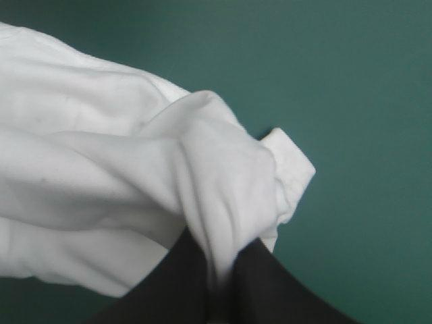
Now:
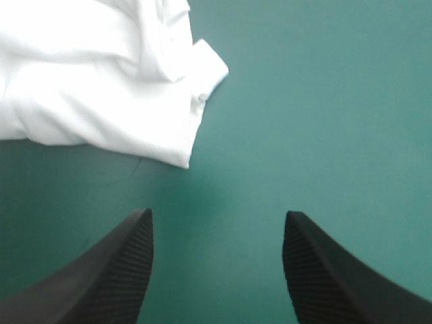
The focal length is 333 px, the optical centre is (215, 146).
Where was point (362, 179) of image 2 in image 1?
out of view
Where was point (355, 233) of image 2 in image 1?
out of view
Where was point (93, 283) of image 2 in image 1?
on the gripper
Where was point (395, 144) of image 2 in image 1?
out of view
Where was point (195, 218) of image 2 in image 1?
out of view
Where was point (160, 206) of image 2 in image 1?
out of view
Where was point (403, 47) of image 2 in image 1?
out of view
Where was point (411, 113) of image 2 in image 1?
out of view
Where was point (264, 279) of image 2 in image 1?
out of view
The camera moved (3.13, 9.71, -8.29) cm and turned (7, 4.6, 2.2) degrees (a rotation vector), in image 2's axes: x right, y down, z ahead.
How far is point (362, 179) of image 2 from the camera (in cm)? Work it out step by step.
In image 1: out of view, so can't triangulate
Depth by eye: about 29.4 cm
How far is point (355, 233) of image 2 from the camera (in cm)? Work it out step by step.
In image 1: out of view, so can't triangulate
Depth by eye: about 29.2 cm
